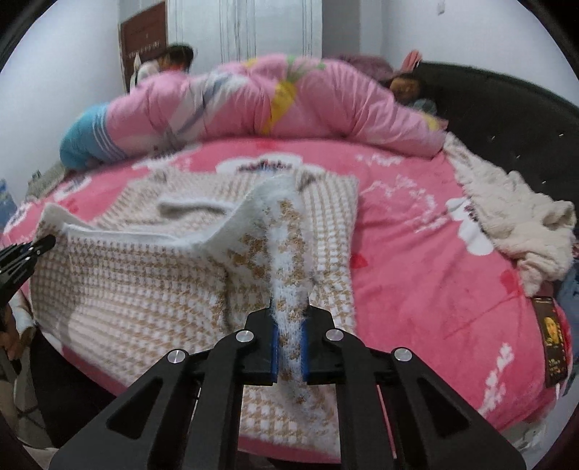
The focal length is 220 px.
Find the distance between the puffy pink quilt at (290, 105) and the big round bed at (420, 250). 52.2 centimeters
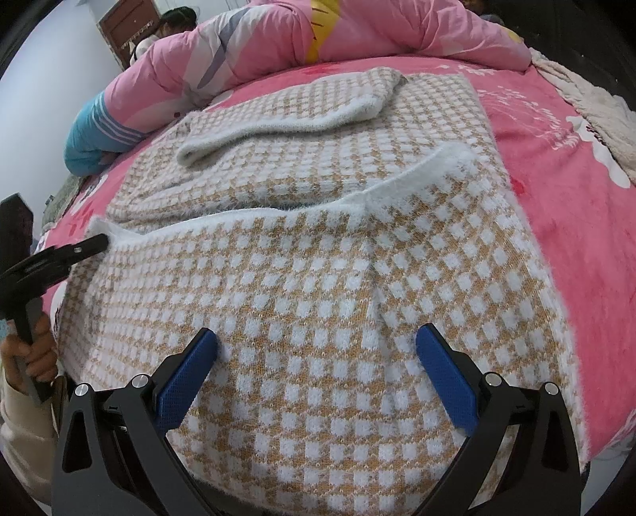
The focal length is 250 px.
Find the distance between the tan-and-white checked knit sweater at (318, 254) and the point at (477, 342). 9.0 centimeters
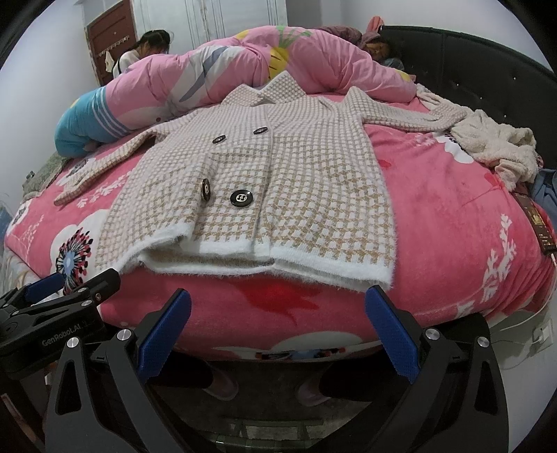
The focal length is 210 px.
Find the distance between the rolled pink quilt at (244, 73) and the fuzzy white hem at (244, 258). 65.1 centimeters
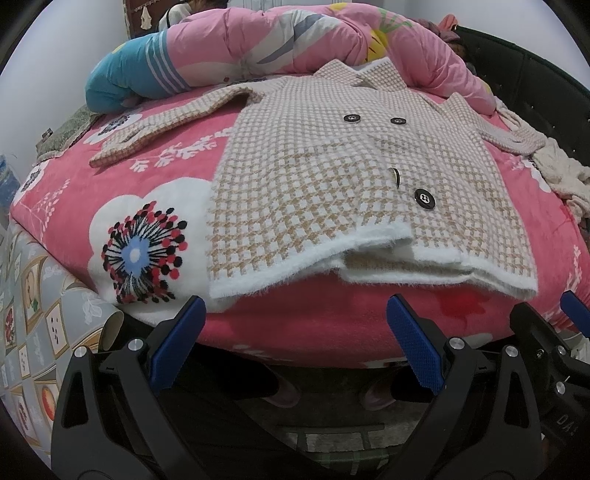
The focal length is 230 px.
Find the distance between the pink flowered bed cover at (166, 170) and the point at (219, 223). 15.7 centimeters
